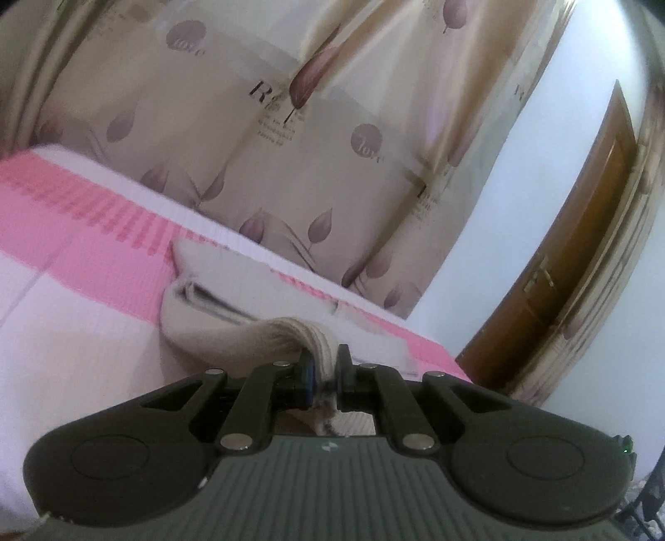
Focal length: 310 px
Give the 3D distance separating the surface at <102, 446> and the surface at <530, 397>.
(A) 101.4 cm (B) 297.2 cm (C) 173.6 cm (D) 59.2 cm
(C) 173.6 cm
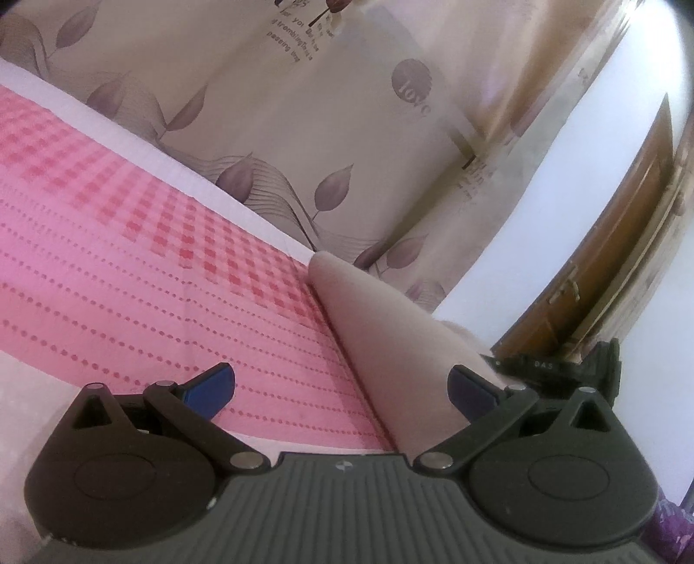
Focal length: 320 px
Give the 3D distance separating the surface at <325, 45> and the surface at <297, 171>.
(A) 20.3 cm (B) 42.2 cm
(A) 20.3 cm
